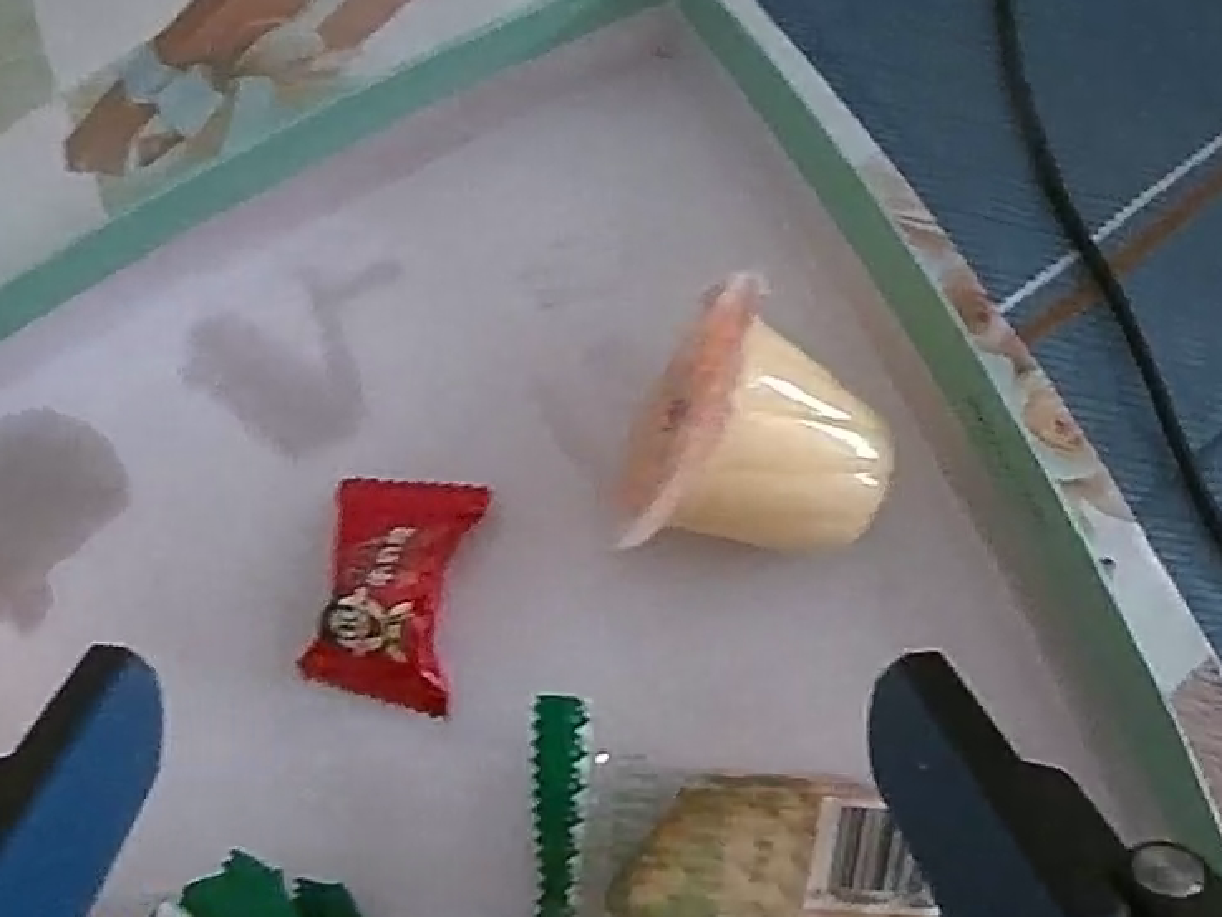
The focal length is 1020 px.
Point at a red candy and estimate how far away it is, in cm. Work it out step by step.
Pixel: (400, 528)
Edges: (371, 697), (415, 482)
Apparent size = sqrt((415 - 371)^2 + (697 - 482)^2) = 219 px
Real size: about 4.0 cm
Depth = focal length * real size / apparent size = 1020 * 4.0 / 219 = 18.6 cm
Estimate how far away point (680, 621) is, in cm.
17.7
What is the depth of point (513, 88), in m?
0.205
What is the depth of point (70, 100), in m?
0.240
